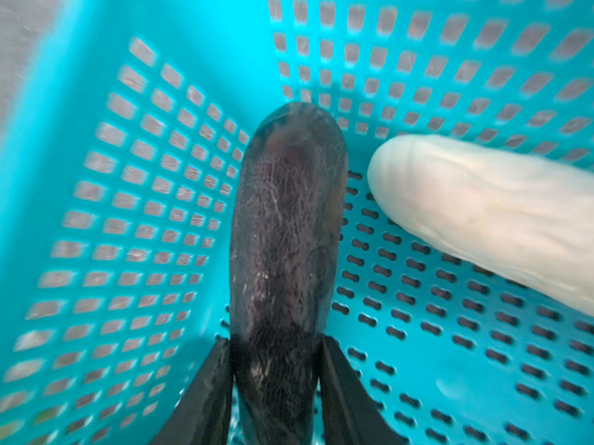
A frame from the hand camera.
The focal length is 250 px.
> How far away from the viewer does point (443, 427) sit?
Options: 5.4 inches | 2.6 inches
5.4 inches
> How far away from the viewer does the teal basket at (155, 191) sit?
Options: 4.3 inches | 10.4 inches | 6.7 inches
4.3 inches
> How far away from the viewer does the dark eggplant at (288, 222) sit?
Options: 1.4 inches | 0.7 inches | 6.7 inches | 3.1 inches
3.1 inches
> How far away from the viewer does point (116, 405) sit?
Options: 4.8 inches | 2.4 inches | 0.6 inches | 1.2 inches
4.8 inches
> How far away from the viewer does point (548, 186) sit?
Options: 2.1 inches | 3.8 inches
3.8 inches
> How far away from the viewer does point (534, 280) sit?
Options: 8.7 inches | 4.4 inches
4.4 inches
